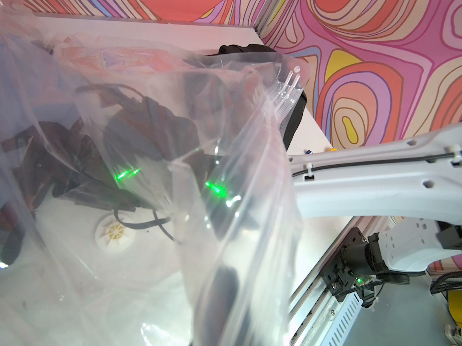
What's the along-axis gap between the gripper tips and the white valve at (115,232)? 6.4 in
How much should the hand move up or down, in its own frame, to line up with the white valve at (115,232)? Down: 4.9 in
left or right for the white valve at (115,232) Left
